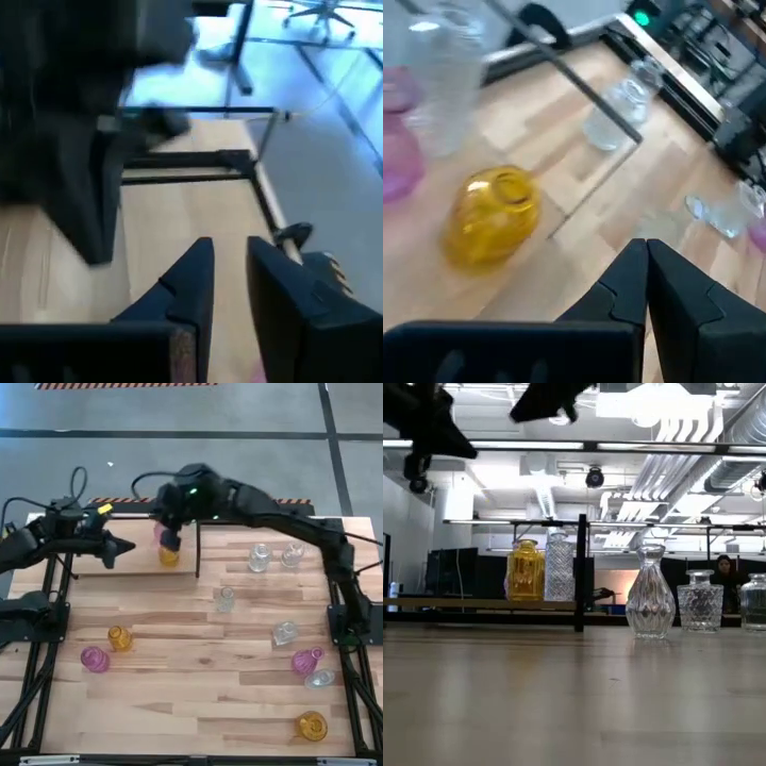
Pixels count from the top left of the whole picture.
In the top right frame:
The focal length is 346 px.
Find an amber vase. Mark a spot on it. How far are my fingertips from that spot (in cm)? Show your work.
Where the fingertips would meet: pixel (649, 255), depth ≈ 11.0 cm
Amber vase: pixel (494, 214), depth ≈ 23.6 cm
Ahead = object depth − fingertip depth = 23.6 − 11.0 = 12.6 cm
Right of the fingertips ≈ -9.5 cm
Down from the fingertips ≈ -0.5 cm
Straight-line distance = √(ahead² + right² + down²) = √(12.6² + (-9.5)² + (-0.5)²) = 15.8 cm
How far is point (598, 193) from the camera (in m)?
0.474
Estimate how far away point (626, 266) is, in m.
0.083
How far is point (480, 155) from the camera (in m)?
0.348
